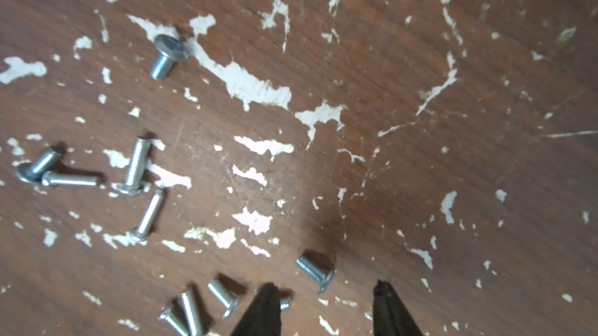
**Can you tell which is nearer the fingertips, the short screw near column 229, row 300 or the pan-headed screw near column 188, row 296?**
The short screw

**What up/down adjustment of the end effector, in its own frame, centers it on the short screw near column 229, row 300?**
Down: 23 mm

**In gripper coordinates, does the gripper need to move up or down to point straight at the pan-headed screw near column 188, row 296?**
Down

